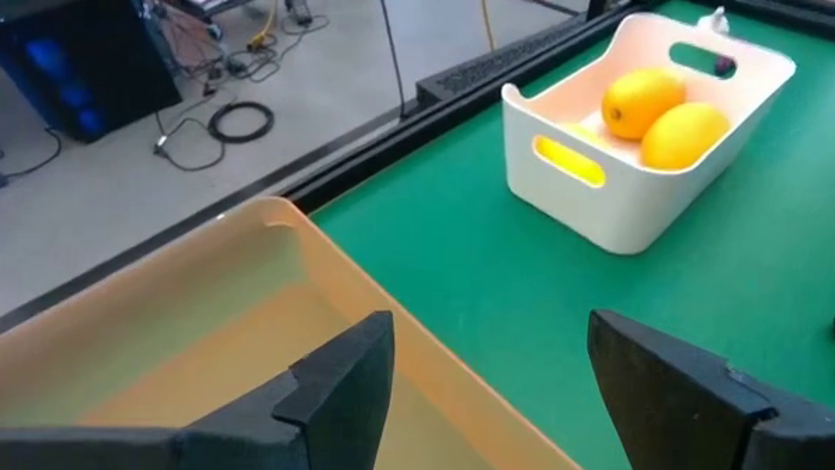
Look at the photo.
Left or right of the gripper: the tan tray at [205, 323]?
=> Left, judging by the image.
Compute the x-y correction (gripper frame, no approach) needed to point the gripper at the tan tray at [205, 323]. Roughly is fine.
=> Move the gripper 0.16m to the left and 0.08m down.
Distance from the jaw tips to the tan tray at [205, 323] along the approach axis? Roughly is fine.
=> Approximately 0.15m.
